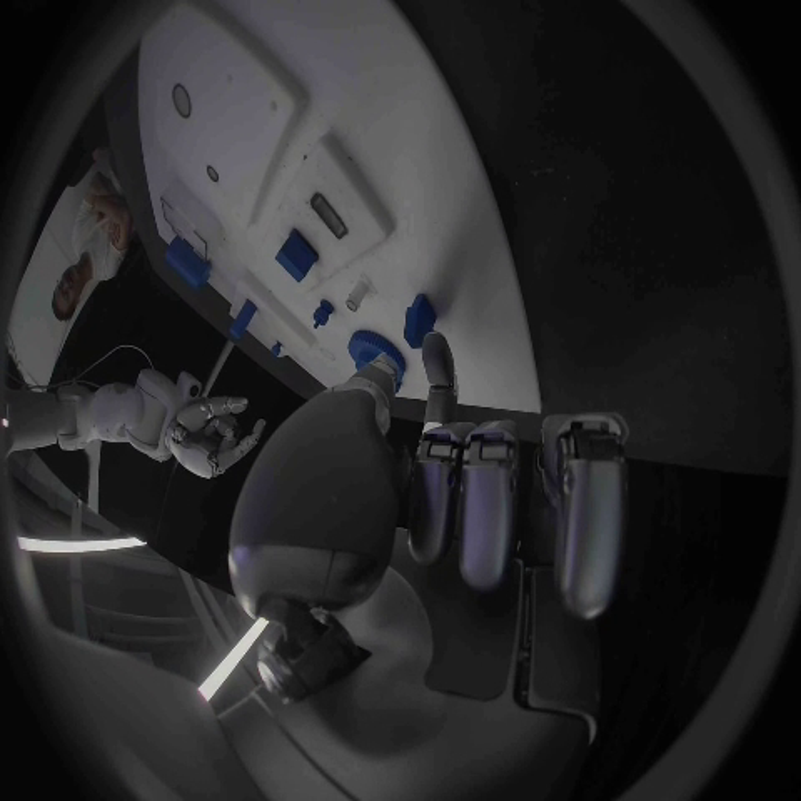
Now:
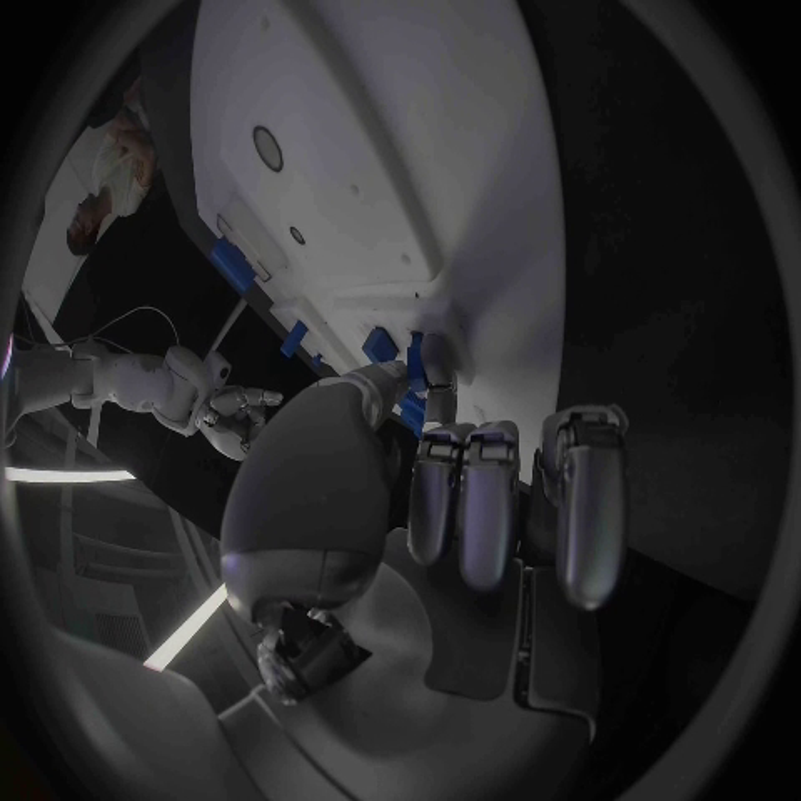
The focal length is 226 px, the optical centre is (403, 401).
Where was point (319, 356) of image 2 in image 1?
[278, 346]
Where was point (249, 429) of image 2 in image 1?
[219, 444]
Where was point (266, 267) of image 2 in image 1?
[201, 235]
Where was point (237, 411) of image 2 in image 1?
[205, 425]
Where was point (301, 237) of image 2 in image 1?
[215, 174]
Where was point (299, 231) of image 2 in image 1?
[213, 167]
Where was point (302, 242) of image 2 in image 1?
[217, 178]
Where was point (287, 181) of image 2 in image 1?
[194, 118]
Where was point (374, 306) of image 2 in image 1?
[280, 206]
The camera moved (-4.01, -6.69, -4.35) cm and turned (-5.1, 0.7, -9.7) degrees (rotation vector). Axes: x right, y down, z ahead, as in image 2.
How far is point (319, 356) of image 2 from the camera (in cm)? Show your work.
Same point in image 1: (278, 346)
Lens distortion: too large to triangulate
Depth by eye ≈ 31.7 cm
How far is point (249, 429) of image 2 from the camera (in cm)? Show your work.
Same point in image 1: (219, 444)
Lens distortion: too large to triangulate
Depth by eye ≈ 32.9 cm
